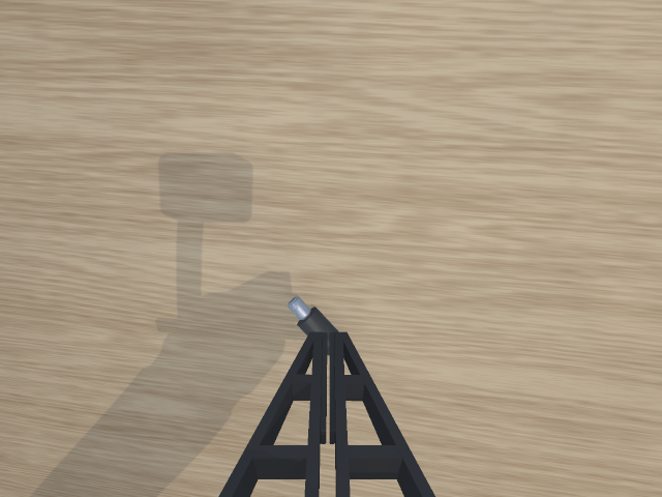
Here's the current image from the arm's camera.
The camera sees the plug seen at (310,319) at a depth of 8.0 inches.
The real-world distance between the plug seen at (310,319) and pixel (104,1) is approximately 8.4 inches.
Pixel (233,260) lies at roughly 8.4 inches from the camera.
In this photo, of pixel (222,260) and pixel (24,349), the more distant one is pixel (24,349).
